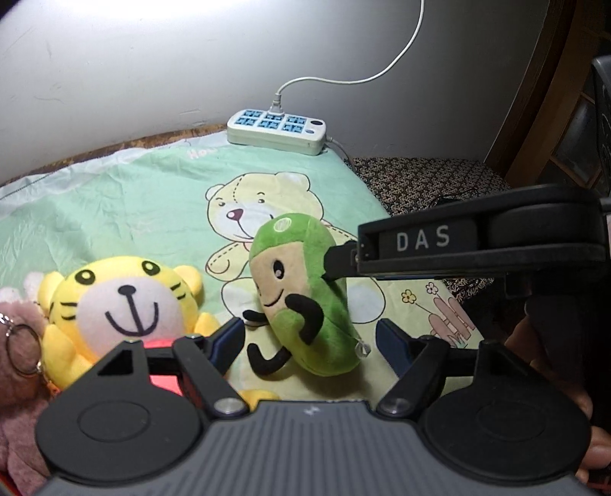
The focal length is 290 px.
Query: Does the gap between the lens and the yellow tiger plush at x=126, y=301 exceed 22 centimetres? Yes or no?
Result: no
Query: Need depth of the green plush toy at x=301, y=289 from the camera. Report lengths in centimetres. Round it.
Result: The depth is 19 centimetres.
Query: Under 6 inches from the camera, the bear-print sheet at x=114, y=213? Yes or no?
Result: no
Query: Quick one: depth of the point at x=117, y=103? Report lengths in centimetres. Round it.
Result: I'd say 36 centimetres.
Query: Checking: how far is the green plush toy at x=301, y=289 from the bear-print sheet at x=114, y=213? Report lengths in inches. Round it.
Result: The distance is about 11 inches.
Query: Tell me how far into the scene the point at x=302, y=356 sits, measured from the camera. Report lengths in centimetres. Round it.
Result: Somewhere near 20 centimetres.
